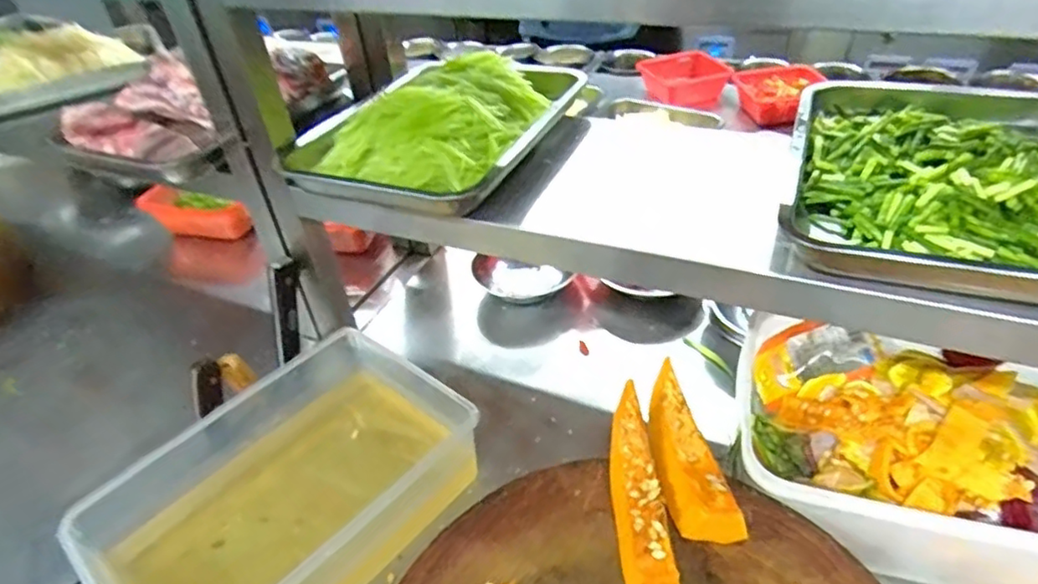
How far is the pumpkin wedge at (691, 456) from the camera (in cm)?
55.7
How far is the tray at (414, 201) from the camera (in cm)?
74.3
